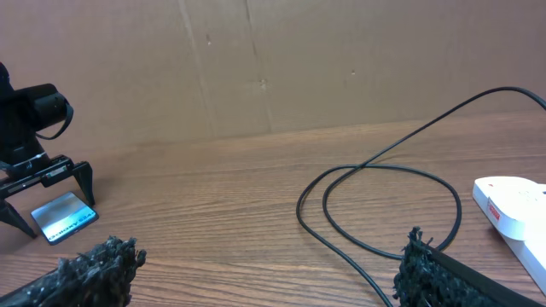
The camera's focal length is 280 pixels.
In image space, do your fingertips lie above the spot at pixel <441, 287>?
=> yes
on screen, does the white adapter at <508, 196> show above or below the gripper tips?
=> above
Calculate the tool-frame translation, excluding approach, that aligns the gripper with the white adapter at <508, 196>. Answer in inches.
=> right: 9.2 in, then down: 3.1 in
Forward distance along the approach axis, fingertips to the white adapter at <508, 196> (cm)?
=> 15.6 cm
